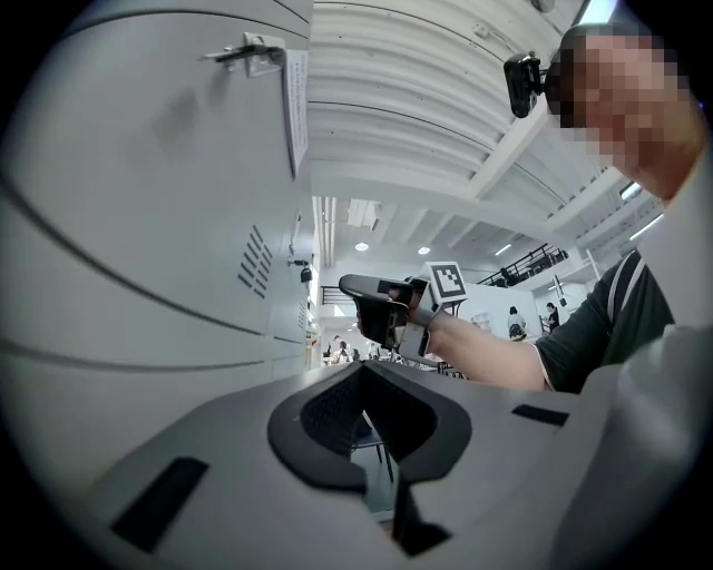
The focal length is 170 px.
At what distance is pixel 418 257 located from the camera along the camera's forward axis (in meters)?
6.753

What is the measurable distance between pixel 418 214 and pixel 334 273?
3653 mm

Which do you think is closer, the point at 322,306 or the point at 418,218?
the point at 418,218

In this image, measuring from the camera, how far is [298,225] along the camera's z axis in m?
0.352

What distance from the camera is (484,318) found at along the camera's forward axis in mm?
5331

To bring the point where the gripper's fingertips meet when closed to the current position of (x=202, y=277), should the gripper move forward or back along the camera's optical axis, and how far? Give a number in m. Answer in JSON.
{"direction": "back", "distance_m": 0.026}

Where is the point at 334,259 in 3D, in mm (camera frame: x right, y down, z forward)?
(-963, -919, 6750)

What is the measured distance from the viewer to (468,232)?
518.2cm

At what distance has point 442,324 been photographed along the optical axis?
0.226 metres

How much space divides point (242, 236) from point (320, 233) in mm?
5471

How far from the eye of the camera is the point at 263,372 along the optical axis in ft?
0.569

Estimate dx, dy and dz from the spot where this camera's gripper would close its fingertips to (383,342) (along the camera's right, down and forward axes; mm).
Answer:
(33, 44, 153)

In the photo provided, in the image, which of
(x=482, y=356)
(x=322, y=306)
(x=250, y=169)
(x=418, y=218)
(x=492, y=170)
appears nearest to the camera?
(x=250, y=169)

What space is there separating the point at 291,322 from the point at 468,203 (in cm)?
190.2

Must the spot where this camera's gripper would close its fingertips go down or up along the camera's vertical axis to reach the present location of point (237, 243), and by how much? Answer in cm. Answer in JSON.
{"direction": "up", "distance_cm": 8.7}

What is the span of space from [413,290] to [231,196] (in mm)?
238

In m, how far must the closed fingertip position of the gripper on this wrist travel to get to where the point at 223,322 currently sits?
0.113

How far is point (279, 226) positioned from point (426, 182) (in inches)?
64.13

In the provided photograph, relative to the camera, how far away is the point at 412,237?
18.699ft

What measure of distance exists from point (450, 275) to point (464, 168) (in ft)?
6.016

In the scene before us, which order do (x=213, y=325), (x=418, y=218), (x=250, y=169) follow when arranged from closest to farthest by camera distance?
(x=213, y=325) < (x=250, y=169) < (x=418, y=218)

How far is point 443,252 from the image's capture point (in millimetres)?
6369

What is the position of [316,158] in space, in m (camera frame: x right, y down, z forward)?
(-0.372, -1.112, 1.289)

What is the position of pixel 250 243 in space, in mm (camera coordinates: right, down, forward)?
(-107, -39, 148)

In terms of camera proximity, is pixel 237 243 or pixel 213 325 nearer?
pixel 213 325

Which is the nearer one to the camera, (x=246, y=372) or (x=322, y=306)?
(x=246, y=372)

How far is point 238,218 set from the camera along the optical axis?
0.401ft
